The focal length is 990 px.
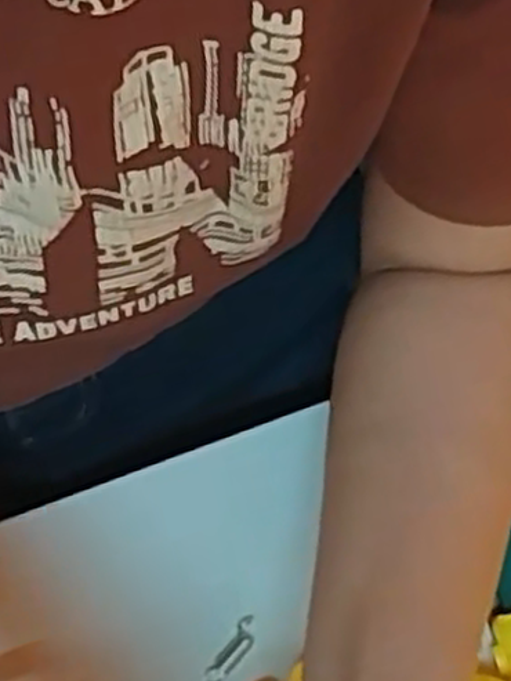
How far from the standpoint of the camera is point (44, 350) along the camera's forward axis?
38.0cm

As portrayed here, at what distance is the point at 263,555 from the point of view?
1.399ft

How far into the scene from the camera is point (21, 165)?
29.7 cm

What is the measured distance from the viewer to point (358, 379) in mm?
386

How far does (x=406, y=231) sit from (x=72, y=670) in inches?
8.58

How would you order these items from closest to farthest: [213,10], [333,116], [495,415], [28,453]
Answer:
[213,10]
[333,116]
[495,415]
[28,453]

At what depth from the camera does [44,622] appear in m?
0.42

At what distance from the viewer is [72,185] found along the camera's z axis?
300 millimetres

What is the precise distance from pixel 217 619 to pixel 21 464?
11.5 cm

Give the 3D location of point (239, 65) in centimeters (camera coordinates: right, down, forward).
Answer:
(-0.5, -7.8, 27.5)

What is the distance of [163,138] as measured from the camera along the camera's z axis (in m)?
0.30

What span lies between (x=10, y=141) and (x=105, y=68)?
0.04 meters

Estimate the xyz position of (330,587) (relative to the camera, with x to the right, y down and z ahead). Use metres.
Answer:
(0.025, 0.081, 0.339)

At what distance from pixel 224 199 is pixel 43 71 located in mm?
86

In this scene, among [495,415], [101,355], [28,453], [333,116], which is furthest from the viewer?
[28,453]

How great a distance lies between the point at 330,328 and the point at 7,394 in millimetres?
164

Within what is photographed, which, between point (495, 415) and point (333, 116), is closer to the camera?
point (333, 116)

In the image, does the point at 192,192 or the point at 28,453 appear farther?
the point at 28,453

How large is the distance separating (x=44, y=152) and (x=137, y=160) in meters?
0.03

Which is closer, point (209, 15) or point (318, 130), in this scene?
point (209, 15)

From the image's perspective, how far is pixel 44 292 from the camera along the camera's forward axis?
1.157ft

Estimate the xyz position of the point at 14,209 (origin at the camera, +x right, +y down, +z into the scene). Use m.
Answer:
(-0.076, -0.042, 0.316)

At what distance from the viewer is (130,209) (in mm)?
316
